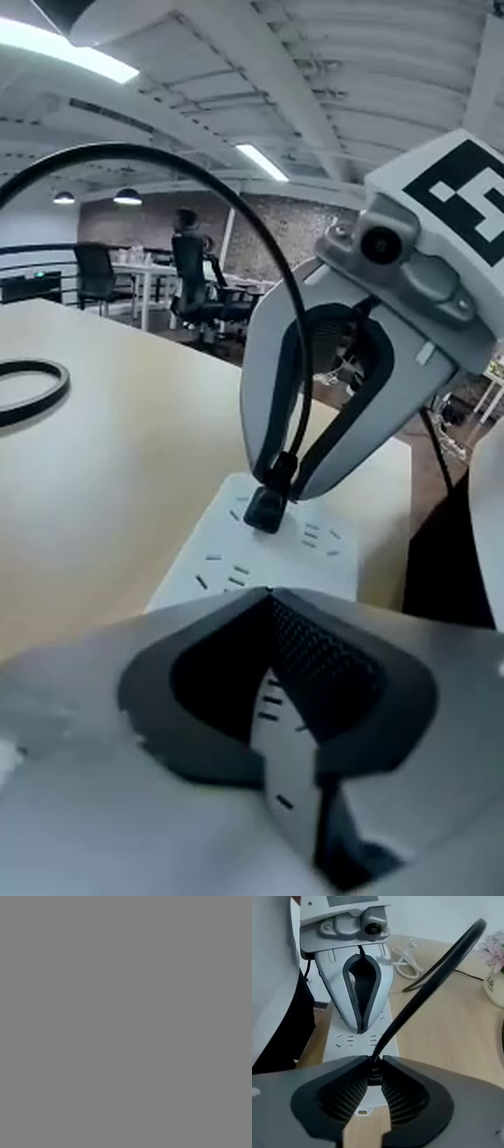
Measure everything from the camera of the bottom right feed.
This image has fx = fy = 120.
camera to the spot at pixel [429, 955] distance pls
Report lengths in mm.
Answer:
423 mm
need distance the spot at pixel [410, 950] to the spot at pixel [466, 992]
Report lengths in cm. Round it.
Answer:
29 cm
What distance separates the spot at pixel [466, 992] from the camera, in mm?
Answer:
286 mm
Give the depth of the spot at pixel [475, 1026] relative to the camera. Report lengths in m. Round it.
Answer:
0.22 m
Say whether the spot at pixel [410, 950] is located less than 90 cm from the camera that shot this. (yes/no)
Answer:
Yes
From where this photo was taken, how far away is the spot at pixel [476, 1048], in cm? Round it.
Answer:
19 cm
